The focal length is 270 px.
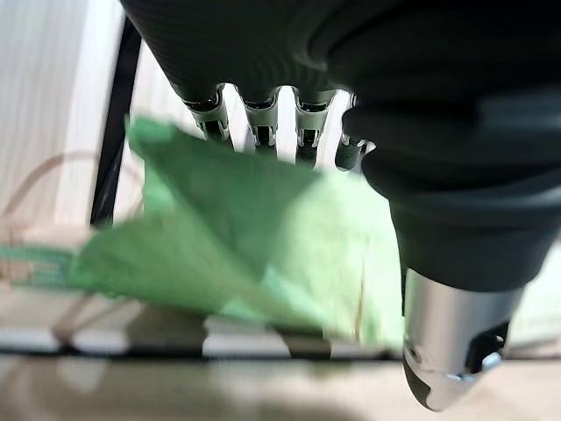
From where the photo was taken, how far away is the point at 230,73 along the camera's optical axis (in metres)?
0.083

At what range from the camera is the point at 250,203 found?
133 millimetres

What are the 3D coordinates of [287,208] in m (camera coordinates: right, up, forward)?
(0.000, 0.009, 0.137)

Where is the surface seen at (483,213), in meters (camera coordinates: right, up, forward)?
(0.039, 0.003, 0.054)

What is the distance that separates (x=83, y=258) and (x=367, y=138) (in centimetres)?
15.9

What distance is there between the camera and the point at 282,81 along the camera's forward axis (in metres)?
0.085

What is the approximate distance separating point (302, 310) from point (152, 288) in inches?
3.06

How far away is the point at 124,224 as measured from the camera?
147 millimetres

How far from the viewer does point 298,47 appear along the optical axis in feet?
0.208

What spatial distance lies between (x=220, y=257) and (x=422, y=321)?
3.21 inches

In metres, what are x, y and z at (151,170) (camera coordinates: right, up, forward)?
(-0.069, 0.029, 0.141)

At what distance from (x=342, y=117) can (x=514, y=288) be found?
5.9 cm

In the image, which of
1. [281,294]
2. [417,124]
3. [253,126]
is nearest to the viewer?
[417,124]

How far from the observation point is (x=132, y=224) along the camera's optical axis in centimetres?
14.3

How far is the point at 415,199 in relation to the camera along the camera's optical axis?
6.1 centimetres

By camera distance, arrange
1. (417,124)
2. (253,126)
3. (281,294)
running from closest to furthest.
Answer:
(417,124) → (281,294) → (253,126)

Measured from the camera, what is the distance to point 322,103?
0.398ft

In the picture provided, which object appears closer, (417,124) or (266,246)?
(417,124)

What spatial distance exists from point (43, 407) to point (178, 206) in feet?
0.289

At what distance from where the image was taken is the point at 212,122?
0.128 metres

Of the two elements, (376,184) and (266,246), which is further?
(266,246)

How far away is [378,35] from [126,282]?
15.4 cm

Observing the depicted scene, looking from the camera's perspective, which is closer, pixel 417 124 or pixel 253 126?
pixel 417 124
